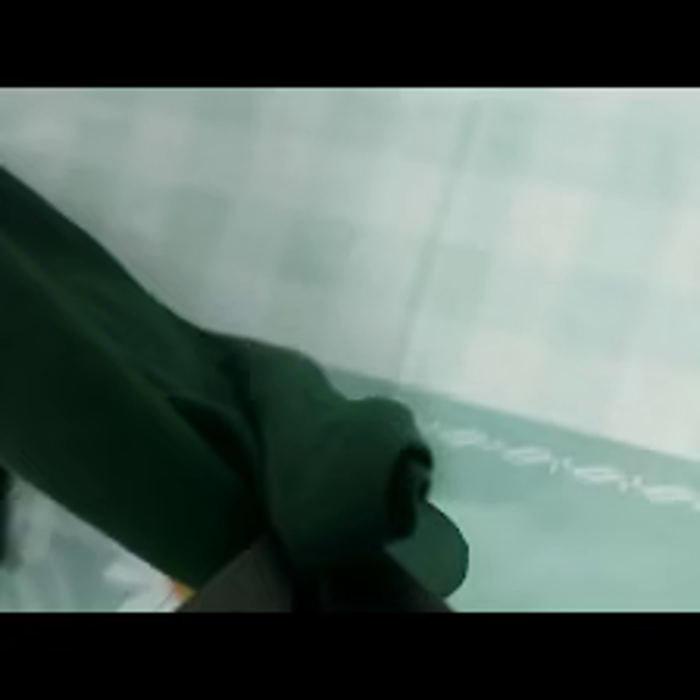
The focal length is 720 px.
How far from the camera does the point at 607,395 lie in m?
0.374

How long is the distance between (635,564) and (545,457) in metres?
0.068

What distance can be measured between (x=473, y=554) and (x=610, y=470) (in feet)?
0.276

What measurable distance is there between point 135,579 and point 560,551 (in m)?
0.247

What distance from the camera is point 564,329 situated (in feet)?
1.248

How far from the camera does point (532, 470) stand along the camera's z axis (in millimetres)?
382

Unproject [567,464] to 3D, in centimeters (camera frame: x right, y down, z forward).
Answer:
(13.9, 4.0, 37.7)

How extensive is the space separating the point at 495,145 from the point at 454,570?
0.763 ft

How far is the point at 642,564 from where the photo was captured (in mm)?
365

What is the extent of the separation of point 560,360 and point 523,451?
52 mm

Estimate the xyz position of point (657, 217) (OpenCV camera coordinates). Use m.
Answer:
(0.183, -0.089, 0.372)

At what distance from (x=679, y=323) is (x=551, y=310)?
0.062 m

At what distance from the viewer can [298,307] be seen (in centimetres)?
41.8

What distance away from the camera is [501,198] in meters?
0.390

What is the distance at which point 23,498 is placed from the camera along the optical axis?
0.456m

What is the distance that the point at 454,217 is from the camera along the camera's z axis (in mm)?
397

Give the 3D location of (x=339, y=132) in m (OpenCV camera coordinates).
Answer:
(0.020, -0.147, 0.412)

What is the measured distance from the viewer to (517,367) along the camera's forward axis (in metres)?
0.386
